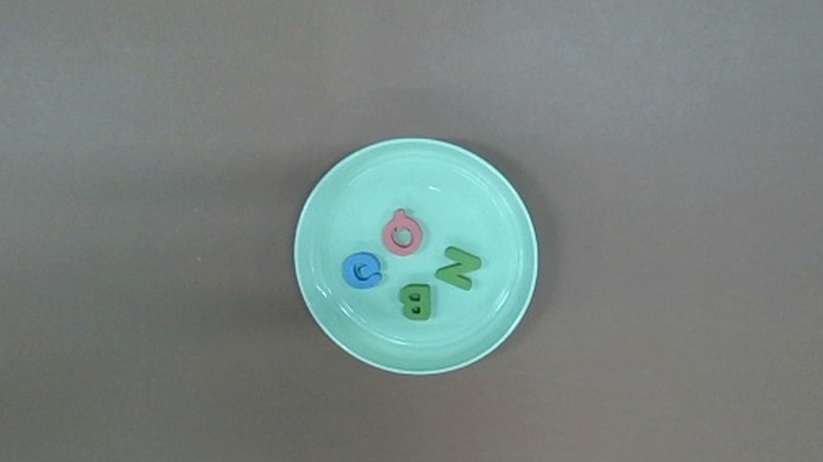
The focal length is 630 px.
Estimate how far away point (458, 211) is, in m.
0.528
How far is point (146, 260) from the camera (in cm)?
53.6
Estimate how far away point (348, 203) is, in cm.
52.3
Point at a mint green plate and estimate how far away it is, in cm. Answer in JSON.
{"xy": [417, 245], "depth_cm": 53.2}
